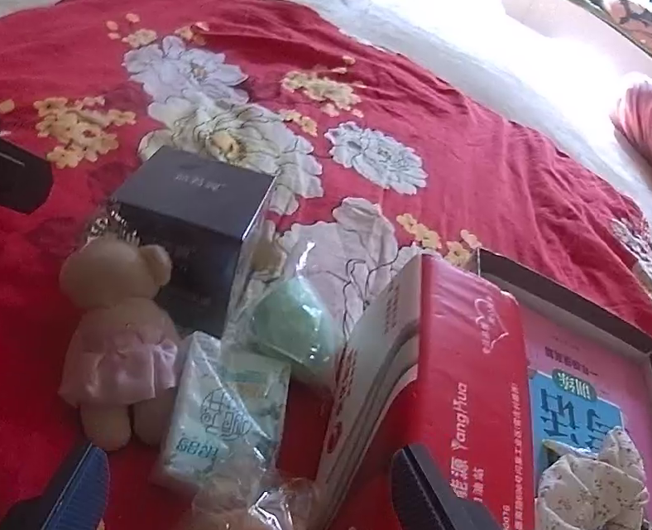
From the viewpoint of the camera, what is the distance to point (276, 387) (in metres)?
0.242

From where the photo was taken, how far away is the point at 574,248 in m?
0.503

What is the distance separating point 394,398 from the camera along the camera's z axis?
0.194m

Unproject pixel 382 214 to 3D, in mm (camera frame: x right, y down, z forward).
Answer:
(46, -41, 409)

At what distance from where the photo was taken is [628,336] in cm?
40.4

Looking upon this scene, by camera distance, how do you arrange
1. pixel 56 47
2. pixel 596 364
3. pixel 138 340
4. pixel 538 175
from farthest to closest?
pixel 538 175 > pixel 56 47 > pixel 596 364 > pixel 138 340

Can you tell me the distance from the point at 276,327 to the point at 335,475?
0.079 metres

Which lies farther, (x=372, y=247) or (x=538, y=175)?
(x=538, y=175)

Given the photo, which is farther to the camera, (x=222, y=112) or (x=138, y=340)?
(x=222, y=112)

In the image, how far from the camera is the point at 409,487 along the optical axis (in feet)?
0.344

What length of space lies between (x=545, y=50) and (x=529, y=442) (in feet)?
4.982

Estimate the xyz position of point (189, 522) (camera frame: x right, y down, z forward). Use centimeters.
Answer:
(-5.0, 9.7, 17.1)

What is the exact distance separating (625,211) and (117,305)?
698 millimetres

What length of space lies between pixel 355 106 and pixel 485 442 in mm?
444

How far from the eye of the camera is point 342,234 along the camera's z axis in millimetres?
371

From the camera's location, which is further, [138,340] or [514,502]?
[138,340]

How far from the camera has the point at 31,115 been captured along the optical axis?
35.2 centimetres

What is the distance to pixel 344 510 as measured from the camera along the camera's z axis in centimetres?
18.0

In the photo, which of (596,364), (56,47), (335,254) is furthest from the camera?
(56,47)

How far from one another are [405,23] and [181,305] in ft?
2.823

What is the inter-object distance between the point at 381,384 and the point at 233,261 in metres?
0.096

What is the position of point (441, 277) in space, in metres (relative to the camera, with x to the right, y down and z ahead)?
(0.056, 0.005, 0.243)

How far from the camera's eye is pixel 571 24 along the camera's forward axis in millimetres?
2461
